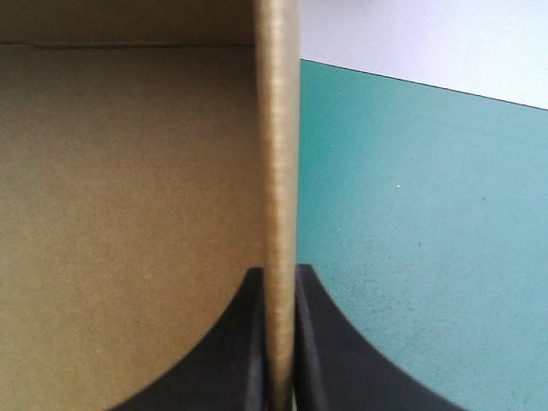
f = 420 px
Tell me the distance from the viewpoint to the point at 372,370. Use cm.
About 7.1 cm

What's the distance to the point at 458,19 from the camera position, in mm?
About 610 mm

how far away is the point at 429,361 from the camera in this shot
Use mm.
About 398 mm

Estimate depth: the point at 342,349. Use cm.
About 7.8 cm

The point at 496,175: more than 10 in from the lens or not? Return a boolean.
True

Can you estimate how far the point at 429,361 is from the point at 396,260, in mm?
About 101 mm

